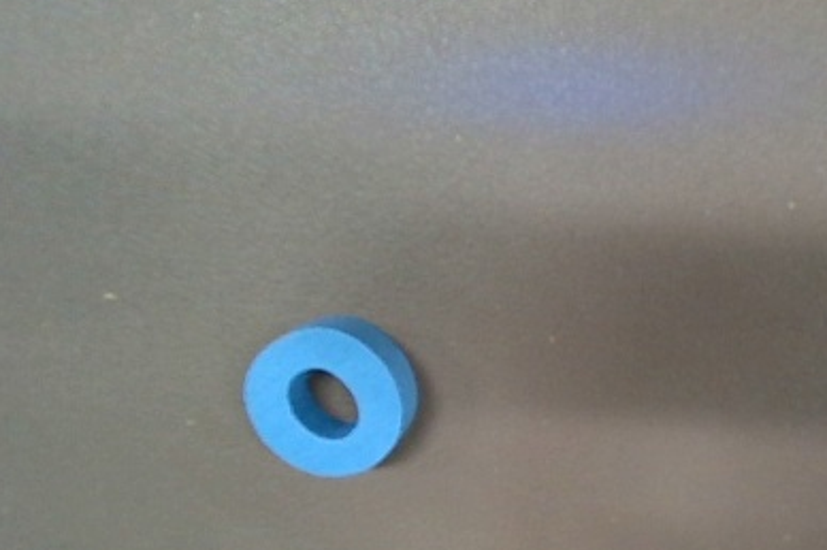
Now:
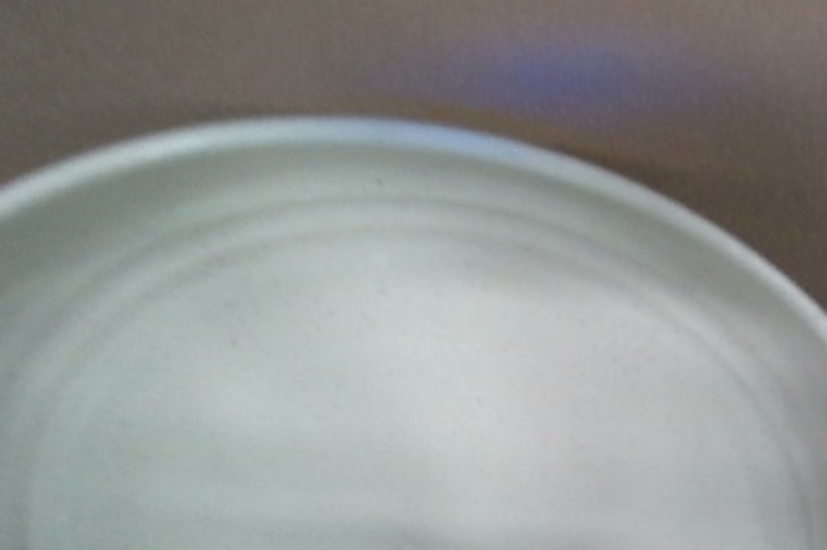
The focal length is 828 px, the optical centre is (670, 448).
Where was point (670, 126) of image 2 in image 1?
out of view
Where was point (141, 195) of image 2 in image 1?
out of view
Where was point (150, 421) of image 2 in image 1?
out of view
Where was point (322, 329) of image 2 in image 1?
out of view
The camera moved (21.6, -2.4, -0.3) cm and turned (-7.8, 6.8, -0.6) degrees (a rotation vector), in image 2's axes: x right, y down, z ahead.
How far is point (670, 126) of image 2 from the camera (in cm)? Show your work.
Same point in image 1: out of view, so can't triangulate
Depth ≈ 13.2 cm
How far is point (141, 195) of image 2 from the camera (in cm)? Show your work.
Same point in image 1: out of view, so can't triangulate
Depth ≈ 11.2 cm
